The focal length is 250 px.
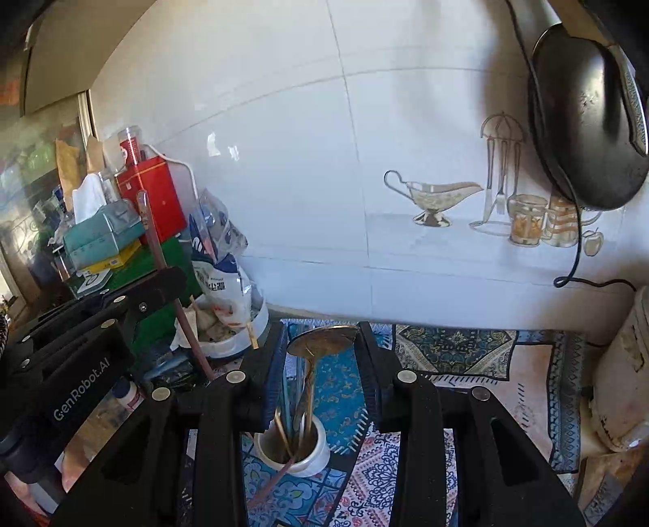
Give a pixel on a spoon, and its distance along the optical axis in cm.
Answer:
[323,345], 12.6 cm

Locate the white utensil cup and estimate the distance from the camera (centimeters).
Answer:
(294, 448), 27.2 centimeters

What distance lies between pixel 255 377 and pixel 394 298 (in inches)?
14.48

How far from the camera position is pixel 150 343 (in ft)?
1.441

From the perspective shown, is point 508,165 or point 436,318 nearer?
point 508,165

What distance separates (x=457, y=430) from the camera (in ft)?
0.199

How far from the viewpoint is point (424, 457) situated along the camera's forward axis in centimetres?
4.4

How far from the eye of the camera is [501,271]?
300mm

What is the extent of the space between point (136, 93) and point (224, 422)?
2.267 feet

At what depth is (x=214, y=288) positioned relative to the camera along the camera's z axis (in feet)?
1.328

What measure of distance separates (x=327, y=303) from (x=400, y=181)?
0.275 meters

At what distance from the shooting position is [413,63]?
0.204 metres

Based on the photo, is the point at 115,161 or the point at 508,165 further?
the point at 115,161

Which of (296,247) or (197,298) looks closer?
(296,247)

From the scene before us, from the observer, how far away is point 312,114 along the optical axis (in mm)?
295

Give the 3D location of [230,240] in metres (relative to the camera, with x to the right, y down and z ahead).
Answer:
(-0.144, -0.046, 0.397)

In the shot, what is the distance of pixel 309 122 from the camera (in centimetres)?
30.4

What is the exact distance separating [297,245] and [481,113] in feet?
1.162

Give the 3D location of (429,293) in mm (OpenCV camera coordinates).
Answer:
(182, 42, 378)
